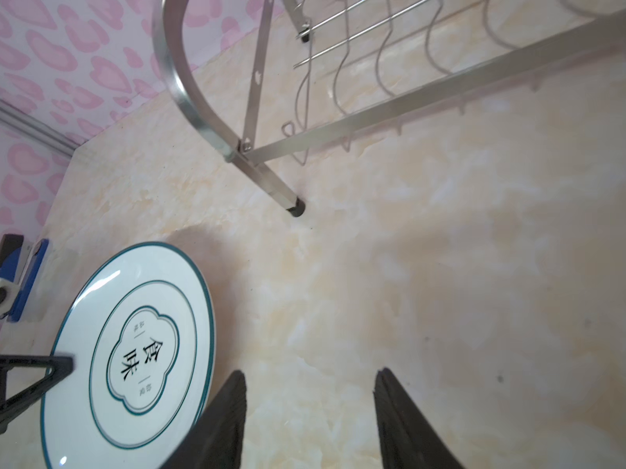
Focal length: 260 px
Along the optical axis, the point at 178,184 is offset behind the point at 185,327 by 13.7 centimeters.
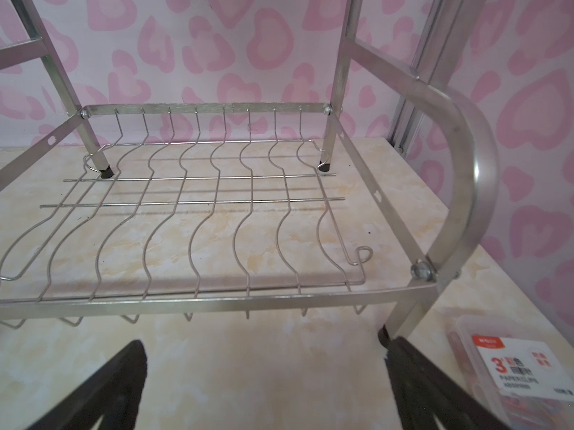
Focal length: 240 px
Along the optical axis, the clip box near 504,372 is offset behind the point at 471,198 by 4.6 centimeters.
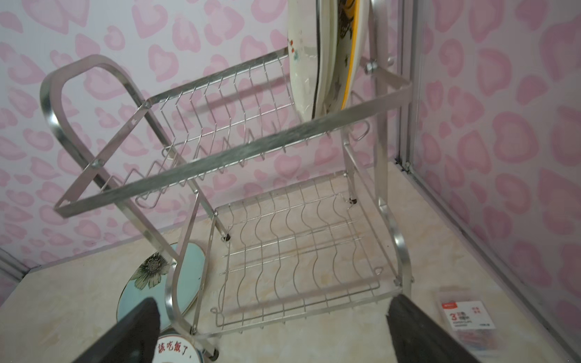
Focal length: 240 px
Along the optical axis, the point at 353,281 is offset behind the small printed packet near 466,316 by 9.5 centimeters.
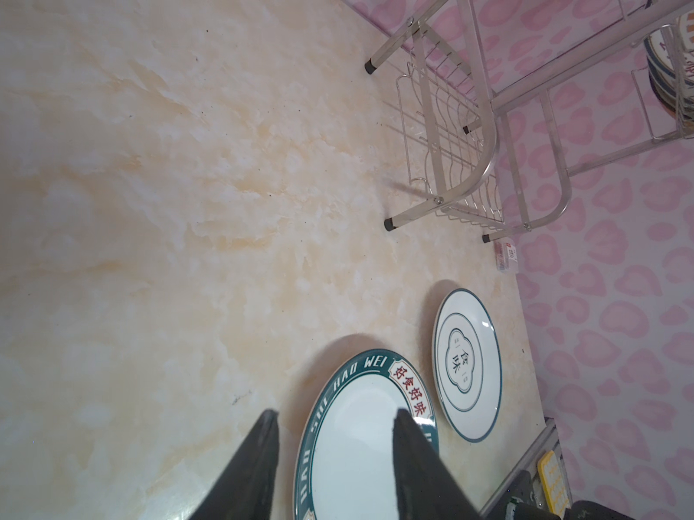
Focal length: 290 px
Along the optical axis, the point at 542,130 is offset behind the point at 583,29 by 11.6 centimeters.
